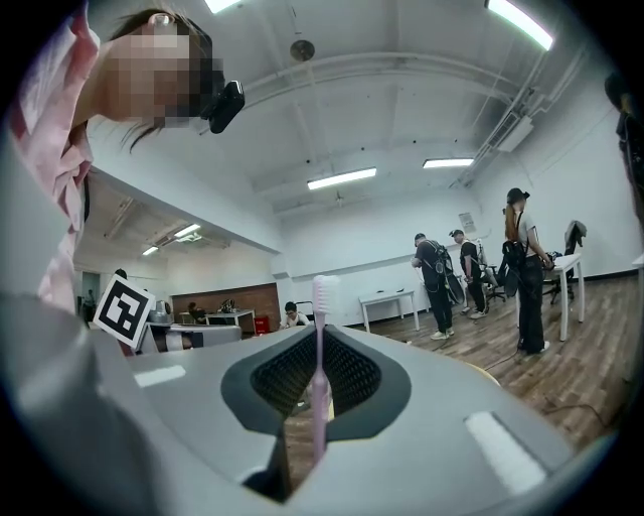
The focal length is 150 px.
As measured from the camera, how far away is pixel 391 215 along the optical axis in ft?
11.52

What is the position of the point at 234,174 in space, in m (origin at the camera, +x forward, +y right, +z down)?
(2.241, -1.504, -1.381)

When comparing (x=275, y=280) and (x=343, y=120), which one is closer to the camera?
(x=343, y=120)

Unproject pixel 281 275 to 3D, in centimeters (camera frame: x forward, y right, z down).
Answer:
(361.9, -99.9, 50.0)

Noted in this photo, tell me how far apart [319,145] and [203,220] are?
210.7 centimetres

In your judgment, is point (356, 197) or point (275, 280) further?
point (275, 280)

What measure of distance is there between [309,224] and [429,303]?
139.01 inches

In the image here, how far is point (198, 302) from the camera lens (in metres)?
4.31

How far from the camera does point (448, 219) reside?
317.5 cm

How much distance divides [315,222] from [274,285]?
6.526ft

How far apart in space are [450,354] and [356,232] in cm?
298.2

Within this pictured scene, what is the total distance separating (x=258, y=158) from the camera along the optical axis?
2254 mm

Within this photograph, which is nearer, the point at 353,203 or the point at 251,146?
the point at 251,146

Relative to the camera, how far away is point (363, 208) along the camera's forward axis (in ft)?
12.06

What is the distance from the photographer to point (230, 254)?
4.28m

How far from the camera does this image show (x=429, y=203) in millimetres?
3346

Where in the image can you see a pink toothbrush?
[319,398]

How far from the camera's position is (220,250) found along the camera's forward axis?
438.4cm
